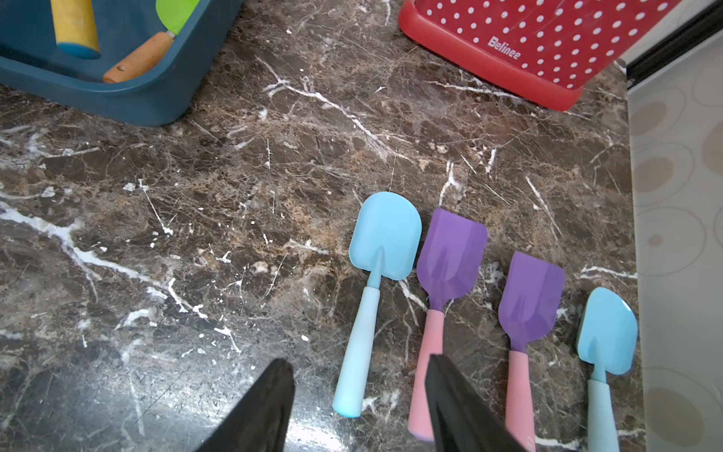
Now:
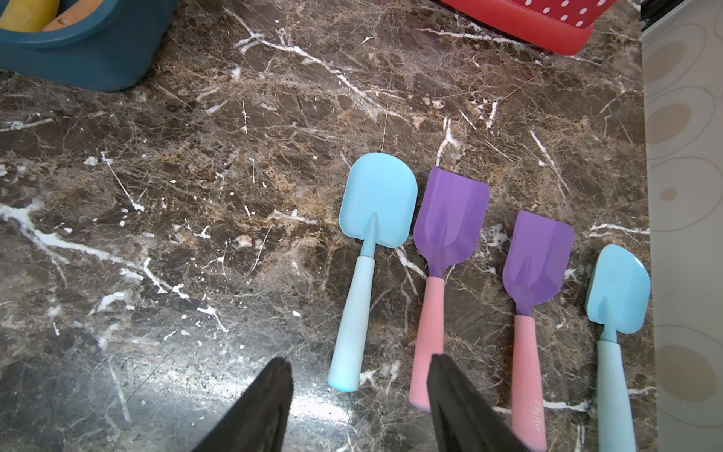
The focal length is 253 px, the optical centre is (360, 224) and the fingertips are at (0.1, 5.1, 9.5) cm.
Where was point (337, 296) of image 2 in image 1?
[343, 323]
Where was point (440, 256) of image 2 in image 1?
[441, 290]
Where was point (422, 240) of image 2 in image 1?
[424, 274]
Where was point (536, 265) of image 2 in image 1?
[530, 303]
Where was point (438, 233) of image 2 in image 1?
[439, 268]
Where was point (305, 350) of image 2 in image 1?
[312, 374]
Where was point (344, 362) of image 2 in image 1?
[348, 387]
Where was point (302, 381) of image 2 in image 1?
[306, 404]
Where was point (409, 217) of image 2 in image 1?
[413, 252]
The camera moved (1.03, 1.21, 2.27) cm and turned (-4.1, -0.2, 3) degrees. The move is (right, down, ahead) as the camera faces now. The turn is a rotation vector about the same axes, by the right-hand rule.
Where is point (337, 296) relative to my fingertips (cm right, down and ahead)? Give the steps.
Match in image 1: (343, 323)
Lens distortion: small
Corrected for the turn = (343, 323) rotated by (4.1, 0.2, -3) degrees = (349, 303)
Parallax in x = 349 − 337 = 12 px
Pixels from centre = 349 − 360 = -11 px
Depth = (focal length × move right − pixels from centre × move ahead) ÷ parallax = (253 × 1.03 − (-11) × 2.27) ÷ 12 = (260.59 − (-24.97)) ÷ 12 = 285.56 ÷ 12 = 23.8 cm
Right of the camera ≈ -2.2 cm
Down from the camera ≈ 6.3 cm
From the fingertips = (right, down, depth) − fingertips = (-2.2, 6.3, 23.8) − (0.1, 5.1, 9.5) = (-2.3, 1.2, 14.3) cm
Between the fingers? no
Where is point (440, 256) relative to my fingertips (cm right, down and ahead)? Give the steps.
Match in image 1: (441, 290)
Lens distortion: small, but non-square pixels can throw off triangulation
Depth ≈ 25.3 cm
Right of the camera ≈ 8.0 cm
Down from the camera ≈ 3.0 cm
From the fingertips = (right, down, depth) − fingertips = (8.0, 3.0, 25.3) − (0.1, 5.1, 9.5) = (7.9, -2.1, 15.8) cm
Between the fingers? no
